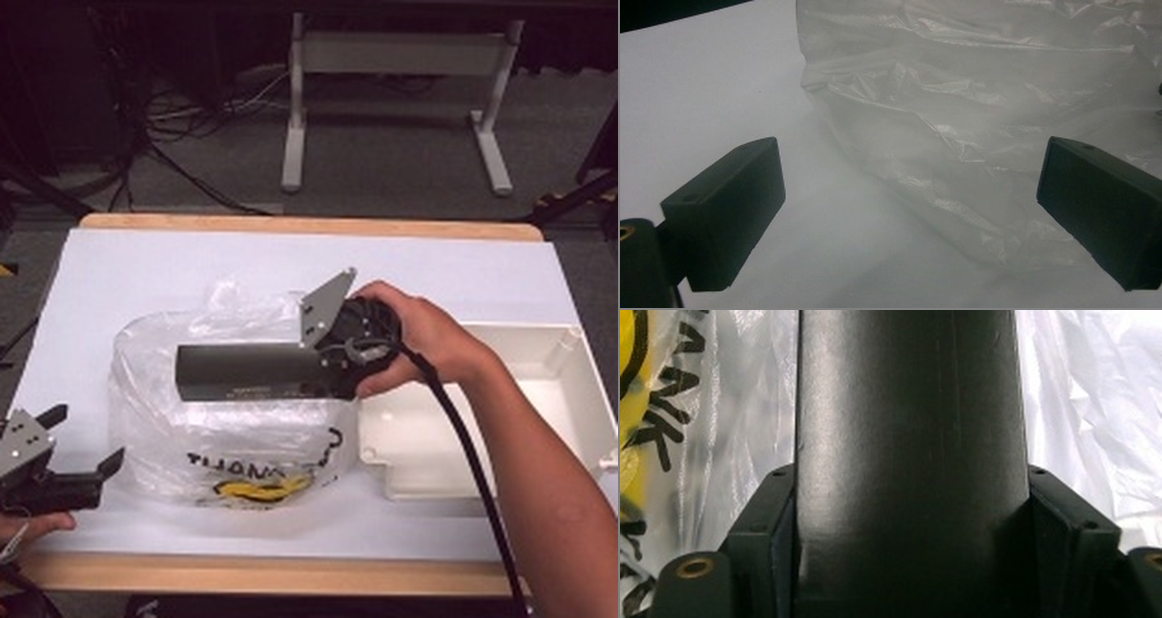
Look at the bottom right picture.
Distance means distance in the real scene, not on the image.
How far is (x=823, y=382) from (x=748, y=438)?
118mm

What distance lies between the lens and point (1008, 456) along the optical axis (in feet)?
0.282

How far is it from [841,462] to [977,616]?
4.1 centimetres

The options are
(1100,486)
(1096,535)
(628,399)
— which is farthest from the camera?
(1100,486)

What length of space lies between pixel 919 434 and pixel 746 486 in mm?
124

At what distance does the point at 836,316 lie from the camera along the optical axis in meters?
0.088

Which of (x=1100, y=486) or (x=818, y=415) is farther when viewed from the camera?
(x=1100, y=486)

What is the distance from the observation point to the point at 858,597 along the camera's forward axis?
7.9 centimetres

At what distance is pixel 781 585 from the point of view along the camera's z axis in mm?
73

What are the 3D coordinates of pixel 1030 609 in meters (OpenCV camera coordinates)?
(0.028, 0.029, 0.081)

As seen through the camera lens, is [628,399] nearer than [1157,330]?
Yes

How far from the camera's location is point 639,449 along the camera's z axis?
16.0 centimetres

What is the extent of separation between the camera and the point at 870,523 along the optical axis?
8.1cm

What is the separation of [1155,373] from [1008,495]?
194 mm

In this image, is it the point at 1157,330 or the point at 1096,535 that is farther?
the point at 1157,330

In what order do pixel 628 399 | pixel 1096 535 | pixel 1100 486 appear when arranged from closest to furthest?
pixel 1096 535 → pixel 628 399 → pixel 1100 486

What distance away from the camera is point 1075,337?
0.233 metres

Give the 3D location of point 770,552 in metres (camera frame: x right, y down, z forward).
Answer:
(-0.021, 0.015, 0.068)

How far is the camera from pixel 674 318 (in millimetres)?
179

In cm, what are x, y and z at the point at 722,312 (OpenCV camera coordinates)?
(-7.4, -6.7, 17.2)

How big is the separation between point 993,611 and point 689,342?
171 mm

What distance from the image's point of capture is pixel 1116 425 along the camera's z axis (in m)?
0.215
